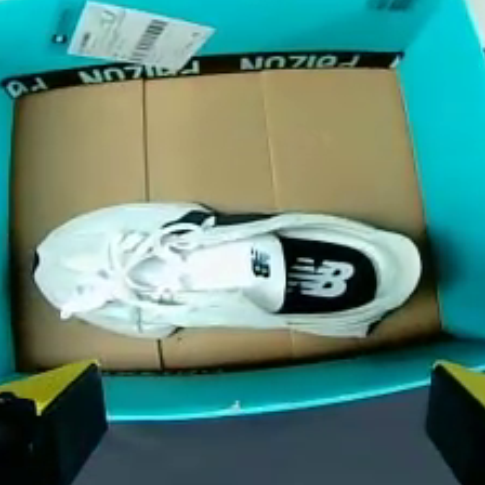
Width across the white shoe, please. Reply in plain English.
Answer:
A gripper closing on the white shoe needs an opening of about 76mm.
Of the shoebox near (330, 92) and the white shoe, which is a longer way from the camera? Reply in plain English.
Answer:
Of the shoebox near (330, 92) and the white shoe, the one with the larger depth is the shoebox.
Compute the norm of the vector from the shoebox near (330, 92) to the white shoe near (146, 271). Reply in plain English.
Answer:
The distance from the shoebox near (330, 92) to the white shoe near (146, 271) is 250mm.
